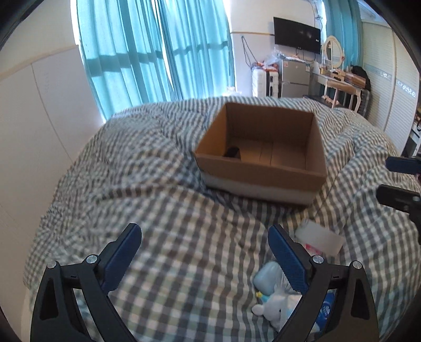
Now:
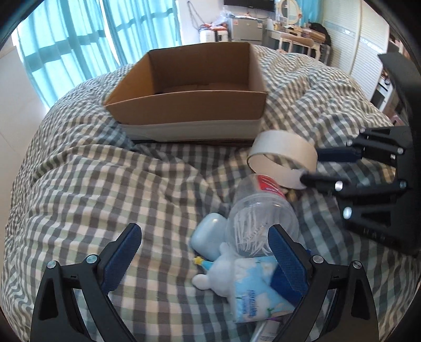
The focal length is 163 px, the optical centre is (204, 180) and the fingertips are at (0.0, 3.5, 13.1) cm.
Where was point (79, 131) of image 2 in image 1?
[159, 167]
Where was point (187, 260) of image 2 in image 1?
[252, 293]
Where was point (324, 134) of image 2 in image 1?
[360, 205]
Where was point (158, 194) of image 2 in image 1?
[235, 241]
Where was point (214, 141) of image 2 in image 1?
[277, 202]
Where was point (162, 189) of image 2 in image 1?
[237, 238]
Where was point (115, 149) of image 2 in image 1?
[199, 195]
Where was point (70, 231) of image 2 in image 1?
[164, 263]
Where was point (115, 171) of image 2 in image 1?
[204, 219]
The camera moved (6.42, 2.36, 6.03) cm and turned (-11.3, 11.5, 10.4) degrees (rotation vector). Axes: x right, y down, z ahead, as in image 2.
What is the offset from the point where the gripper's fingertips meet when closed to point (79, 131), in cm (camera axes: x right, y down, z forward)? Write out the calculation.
In image 1: (159, 167)
Lens distortion: too large to triangulate
Depth ~ 21.3 cm
Right of the camera ~ -21.8 cm
Down from the camera ~ -8.5 cm
Offset = (right, down, depth) - fingertips = (-21.8, -8.5, 21.3) - (0.0, 3.5, 13.1) = (-21.8, -12.0, 8.2) cm
Is that point where the fingertips would close? no
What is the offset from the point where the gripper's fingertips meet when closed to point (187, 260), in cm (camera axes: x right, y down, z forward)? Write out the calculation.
In image 1: (252, 293)
Lens distortion: too large to triangulate
Depth ~ 14.5 cm
Right of the camera ~ -1.6 cm
Down from the camera ~ 7.8 cm
Offset = (right, down, depth) - fingertips = (-1.6, 7.8, 14.5) - (0.0, 3.5, 13.1) = (-1.6, 4.3, 1.4) cm
Is that point where the fingertips would close? no
